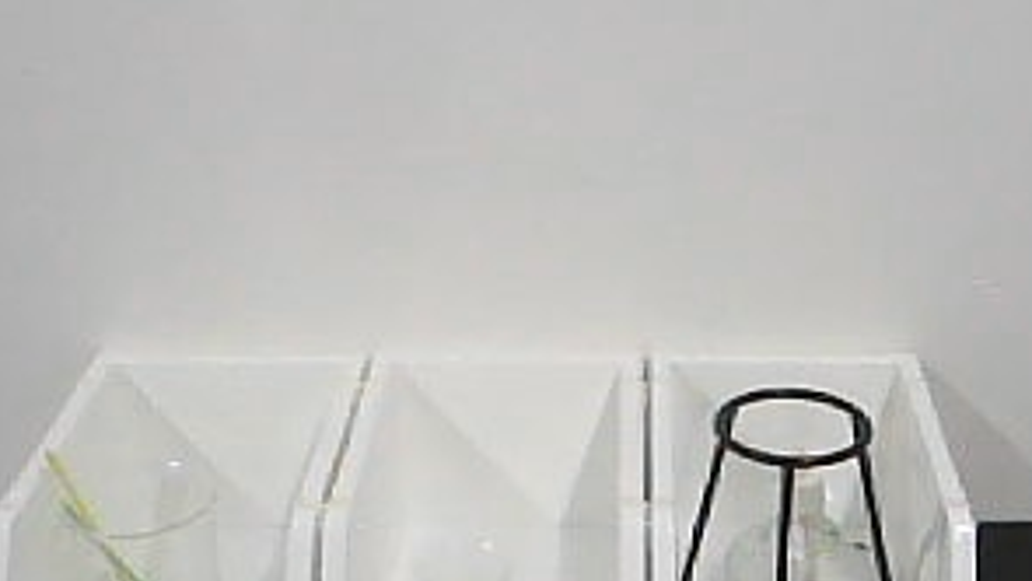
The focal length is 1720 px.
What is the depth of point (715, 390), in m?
0.985
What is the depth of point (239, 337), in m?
0.983
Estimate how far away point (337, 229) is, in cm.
95.5
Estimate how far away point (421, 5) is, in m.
0.907
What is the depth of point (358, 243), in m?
0.960
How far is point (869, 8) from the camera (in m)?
0.911
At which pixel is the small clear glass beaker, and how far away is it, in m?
(467, 572), 0.969 m
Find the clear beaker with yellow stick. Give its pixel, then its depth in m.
(159, 551), 0.985 m
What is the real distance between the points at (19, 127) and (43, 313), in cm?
10.9
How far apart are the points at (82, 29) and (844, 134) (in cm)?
41.3
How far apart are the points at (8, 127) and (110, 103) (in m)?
0.061
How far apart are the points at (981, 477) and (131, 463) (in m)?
0.496
